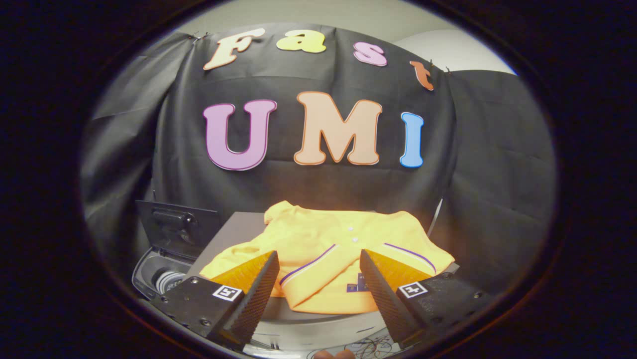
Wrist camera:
Depth comparison of the spot at (291, 118) and the spot at (404, 180): the farther is the spot at (404, 180).
Comparing how far the spot at (348, 84) and the spot at (452, 203) are from the camera, the farther is the spot at (452, 203).
Out of the spot at (447, 246) and the spot at (394, 94), closest to the camera is the spot at (394, 94).
From the lens, the spot at (417, 191) is about 28.4 in away.
A string stretched from the spot at (404, 180) to the spot at (452, 203) would measure 18.5 in.
In the real scene, the spot at (291, 118) and the spot at (348, 84) are separated by 11.1 in, point to point.
